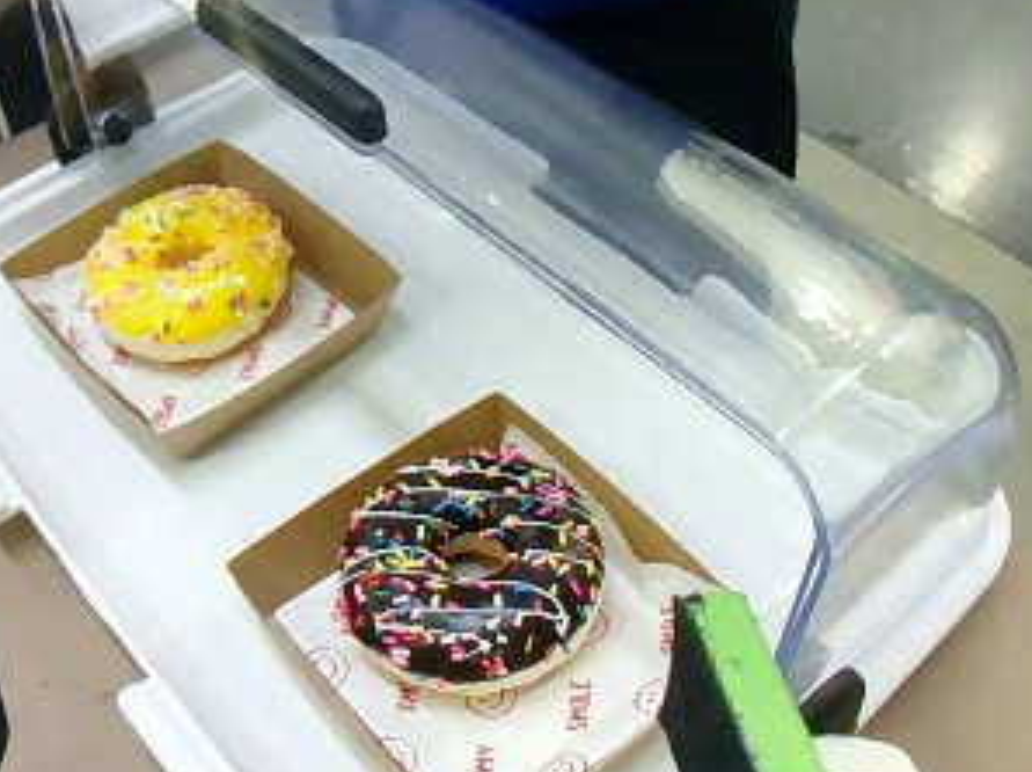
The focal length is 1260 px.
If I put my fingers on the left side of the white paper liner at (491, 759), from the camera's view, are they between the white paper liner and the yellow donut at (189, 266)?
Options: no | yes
yes
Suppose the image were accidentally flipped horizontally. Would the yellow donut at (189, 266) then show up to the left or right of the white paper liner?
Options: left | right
right
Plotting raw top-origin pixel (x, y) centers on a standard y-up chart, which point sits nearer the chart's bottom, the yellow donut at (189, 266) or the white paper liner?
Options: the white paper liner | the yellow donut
the yellow donut
